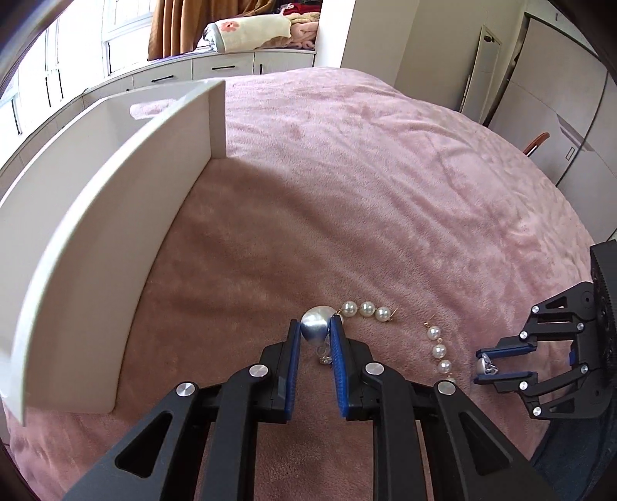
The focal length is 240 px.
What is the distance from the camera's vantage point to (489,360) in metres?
0.155

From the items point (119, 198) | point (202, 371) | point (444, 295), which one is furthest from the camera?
point (444, 295)

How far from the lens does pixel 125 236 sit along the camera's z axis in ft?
0.376

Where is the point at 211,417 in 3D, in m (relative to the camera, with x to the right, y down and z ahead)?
(-0.035, 0.053, 0.065)

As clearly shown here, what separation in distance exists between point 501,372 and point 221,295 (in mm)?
260

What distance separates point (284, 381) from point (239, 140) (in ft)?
0.956

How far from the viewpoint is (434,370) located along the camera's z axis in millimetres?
157

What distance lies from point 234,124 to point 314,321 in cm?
30.6

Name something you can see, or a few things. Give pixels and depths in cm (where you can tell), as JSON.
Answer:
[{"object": "silver dome earring", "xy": [315, 326], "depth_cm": 12.3}, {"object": "pink blanket", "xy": [347, 173], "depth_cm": 25.6}, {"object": "white tray", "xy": [96, 239]}]

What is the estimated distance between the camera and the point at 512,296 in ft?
0.643

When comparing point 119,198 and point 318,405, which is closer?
point 119,198

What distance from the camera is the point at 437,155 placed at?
0.288 m

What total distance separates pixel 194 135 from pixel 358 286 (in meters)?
0.201

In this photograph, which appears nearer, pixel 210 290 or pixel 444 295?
pixel 210 290

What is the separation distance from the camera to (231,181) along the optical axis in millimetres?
223

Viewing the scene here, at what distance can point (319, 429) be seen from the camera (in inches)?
4.88

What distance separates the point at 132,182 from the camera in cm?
10.7

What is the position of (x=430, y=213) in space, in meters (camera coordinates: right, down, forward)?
(0.137, -0.060, 0.242)
